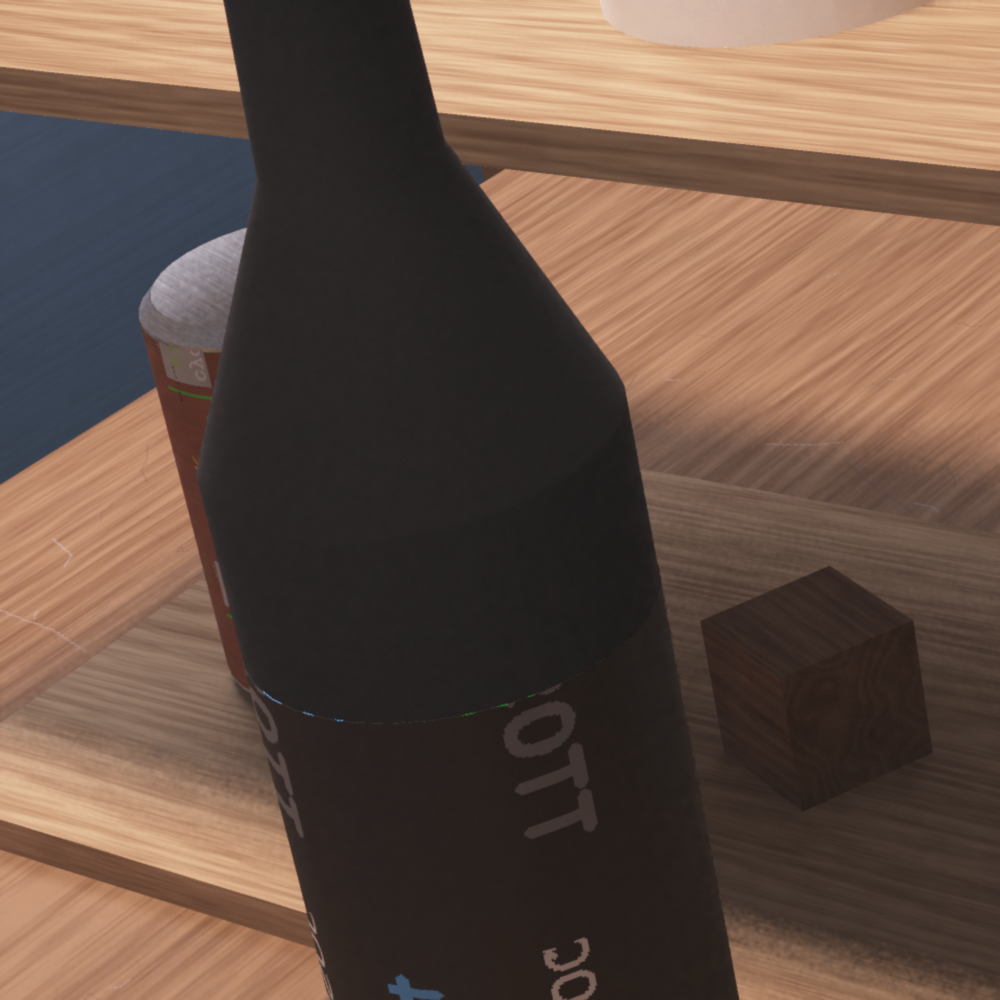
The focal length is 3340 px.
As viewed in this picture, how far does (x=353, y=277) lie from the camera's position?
543mm

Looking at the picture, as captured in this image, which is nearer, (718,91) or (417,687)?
(417,687)

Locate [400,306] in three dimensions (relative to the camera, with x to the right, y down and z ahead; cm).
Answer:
(-1.6, -3.2, 54.4)

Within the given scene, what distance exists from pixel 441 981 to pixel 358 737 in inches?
2.01

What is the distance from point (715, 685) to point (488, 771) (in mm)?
232

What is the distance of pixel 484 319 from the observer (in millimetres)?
549

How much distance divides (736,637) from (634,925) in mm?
193

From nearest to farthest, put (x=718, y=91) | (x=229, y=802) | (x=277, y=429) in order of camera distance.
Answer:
(x=277, y=429) → (x=718, y=91) → (x=229, y=802)

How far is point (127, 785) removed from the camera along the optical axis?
33.08 inches

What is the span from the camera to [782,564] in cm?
87.9

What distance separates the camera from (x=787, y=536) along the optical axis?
89.2 centimetres

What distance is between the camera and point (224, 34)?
2.260 ft

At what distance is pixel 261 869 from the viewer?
2.604 ft

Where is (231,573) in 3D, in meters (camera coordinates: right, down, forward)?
(-0.046, 0.013, 0.572)

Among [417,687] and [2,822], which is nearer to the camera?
[417,687]

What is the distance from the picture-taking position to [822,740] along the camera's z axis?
768 millimetres

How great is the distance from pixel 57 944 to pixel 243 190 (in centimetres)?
48.1

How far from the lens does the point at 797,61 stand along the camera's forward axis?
0.61m

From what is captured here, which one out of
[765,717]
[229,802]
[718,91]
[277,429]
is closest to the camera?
[277,429]

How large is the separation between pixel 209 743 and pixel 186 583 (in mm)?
112

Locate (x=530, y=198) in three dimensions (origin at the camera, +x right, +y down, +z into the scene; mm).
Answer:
(11, -106, 1168)

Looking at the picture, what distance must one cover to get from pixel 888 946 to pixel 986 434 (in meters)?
0.26

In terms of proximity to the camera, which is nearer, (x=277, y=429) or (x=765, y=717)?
(x=277, y=429)
